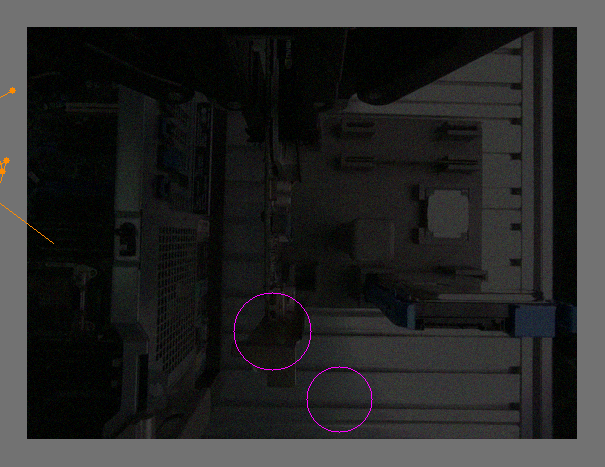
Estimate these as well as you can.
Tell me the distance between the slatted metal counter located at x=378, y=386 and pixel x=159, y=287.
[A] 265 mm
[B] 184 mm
[A]
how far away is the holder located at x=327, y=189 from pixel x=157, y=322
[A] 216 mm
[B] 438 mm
[A]
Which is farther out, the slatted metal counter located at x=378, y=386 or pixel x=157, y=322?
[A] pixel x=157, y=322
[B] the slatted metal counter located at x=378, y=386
[B]
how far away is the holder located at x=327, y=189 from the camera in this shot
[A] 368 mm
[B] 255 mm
[A]
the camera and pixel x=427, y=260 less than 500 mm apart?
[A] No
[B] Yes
[B]
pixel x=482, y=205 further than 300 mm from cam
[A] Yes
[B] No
[A]
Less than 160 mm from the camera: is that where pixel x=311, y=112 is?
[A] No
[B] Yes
[B]
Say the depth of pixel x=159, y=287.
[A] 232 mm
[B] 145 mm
[A]
